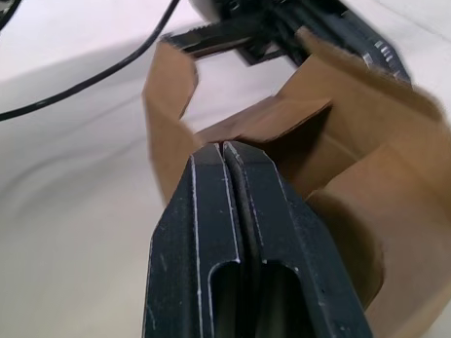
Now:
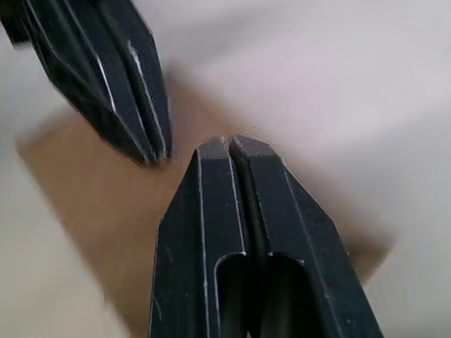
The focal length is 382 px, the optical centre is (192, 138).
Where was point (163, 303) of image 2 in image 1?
on the gripper
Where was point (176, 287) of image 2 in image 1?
on the gripper
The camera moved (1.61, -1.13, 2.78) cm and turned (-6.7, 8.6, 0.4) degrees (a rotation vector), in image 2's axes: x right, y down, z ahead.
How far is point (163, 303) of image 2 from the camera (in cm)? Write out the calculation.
In image 1: it moves with the camera, so can't triangulate
Estimated depth ≈ 5.5 cm
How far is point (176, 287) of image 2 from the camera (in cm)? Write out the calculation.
In image 1: it moves with the camera, so can't triangulate
Estimated depth ≈ 5.7 cm
